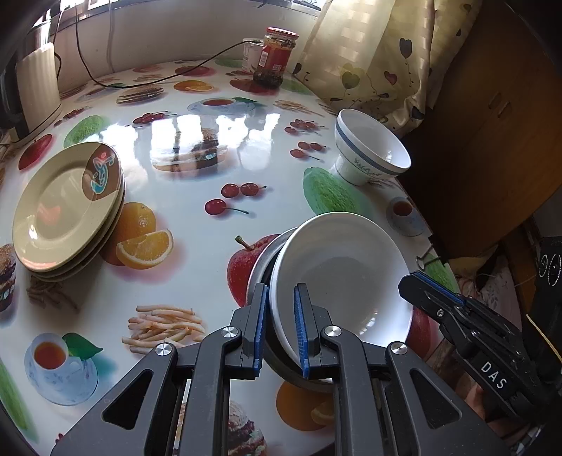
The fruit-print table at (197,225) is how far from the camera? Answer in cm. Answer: 18.5 cm.
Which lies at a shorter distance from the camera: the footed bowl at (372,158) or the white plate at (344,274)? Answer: That's the white plate.
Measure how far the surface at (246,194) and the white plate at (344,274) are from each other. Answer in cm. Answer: Best guess: 12.6 cm.
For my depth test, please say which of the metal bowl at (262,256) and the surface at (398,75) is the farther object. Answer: The surface at (398,75) is further.
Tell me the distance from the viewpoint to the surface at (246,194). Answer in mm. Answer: Its depth is about 216 mm.
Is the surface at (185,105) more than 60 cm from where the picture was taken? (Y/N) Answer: N
